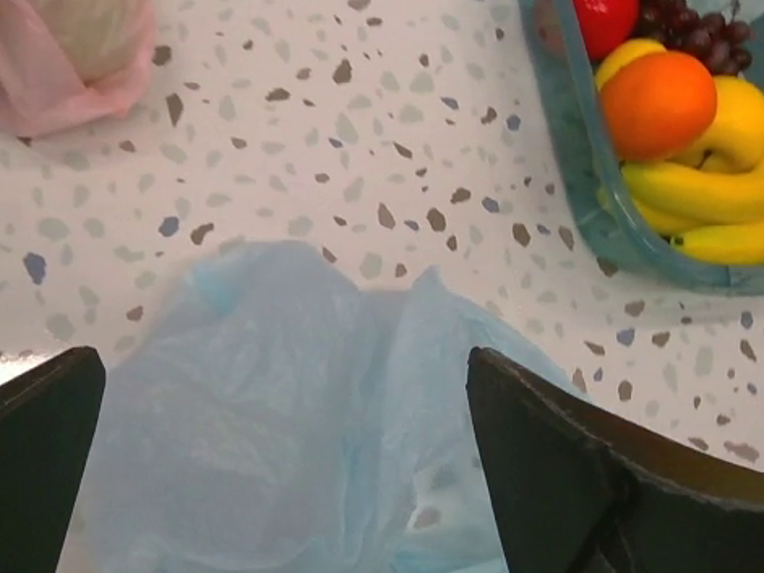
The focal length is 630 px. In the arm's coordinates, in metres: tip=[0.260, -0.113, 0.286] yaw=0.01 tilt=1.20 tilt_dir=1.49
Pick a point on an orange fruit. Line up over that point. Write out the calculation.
Orange fruit: pixel (660, 98)
Going straight down, the gripper lands at: (224, 422)
Gap right in the picture ≈ 0.276 m
Gap up in the picture ≈ 0.211 m
Picture right, in the arm's axes = (cos(yaw), sin(yaw)) = (cos(0.01), sin(0.01)) = (1.000, 0.010)
Picture up, in the arm's axes = (-sin(yaw), cos(yaw)) = (-0.010, 1.000)
Move = gap right · picture right + gap up · picture up = 0.276 · (1.000, 0.010) + 0.211 · (-0.010, 1.000) = (0.274, 0.214) m
New position = tip + move = (0.260, -0.113) + (0.274, 0.214) = (0.534, 0.101) m
Distance to move = √(0.274² + 0.214²) = 0.348 m
Lined up to begin with (within 0.02 m)? 0.348 ≥ 0.02, so no
